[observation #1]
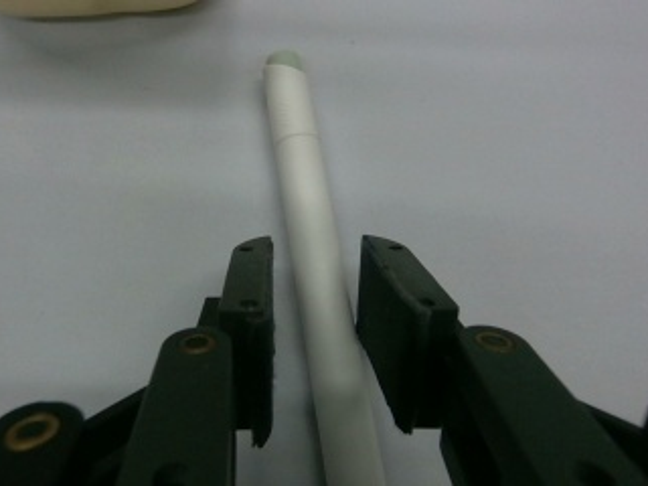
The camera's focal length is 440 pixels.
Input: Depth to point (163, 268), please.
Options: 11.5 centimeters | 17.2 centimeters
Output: 11.5 centimeters
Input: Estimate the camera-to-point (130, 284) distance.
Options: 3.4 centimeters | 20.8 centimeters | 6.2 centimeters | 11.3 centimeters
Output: 11.3 centimeters
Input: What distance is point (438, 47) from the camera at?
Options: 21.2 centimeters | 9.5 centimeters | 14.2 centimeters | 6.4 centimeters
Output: 14.2 centimeters
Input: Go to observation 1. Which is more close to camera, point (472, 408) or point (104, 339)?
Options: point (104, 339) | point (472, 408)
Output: point (472, 408)
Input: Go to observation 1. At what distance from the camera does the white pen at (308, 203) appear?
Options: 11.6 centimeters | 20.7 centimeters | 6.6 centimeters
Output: 11.6 centimeters
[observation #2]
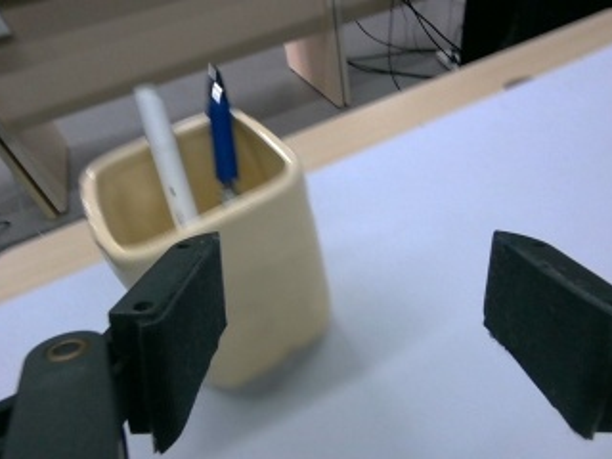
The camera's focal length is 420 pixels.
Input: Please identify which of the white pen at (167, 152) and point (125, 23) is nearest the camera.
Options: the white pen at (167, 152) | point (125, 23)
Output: the white pen at (167, 152)
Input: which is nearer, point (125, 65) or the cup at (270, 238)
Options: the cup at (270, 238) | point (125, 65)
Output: the cup at (270, 238)
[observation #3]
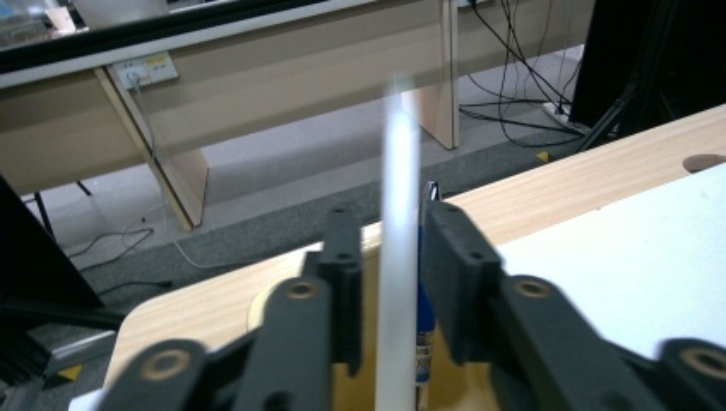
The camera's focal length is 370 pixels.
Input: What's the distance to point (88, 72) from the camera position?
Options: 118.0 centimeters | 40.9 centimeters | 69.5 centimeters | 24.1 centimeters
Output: 118.0 centimeters
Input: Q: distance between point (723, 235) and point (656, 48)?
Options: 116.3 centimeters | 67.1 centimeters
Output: 116.3 centimeters
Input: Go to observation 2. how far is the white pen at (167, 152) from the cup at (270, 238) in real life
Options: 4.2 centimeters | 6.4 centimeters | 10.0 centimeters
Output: 6.4 centimeters
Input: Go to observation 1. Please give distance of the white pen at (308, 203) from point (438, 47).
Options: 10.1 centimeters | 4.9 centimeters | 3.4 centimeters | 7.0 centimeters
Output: 7.0 centimeters
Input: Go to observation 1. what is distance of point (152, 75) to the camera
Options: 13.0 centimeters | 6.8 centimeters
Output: 13.0 centimeters
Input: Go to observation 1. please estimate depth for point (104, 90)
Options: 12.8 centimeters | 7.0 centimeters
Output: 12.8 centimeters
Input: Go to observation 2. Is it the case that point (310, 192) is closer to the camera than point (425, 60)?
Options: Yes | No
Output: Yes
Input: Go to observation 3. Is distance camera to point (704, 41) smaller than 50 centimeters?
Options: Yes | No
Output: No
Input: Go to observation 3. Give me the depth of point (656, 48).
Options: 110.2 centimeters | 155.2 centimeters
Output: 110.2 centimeters
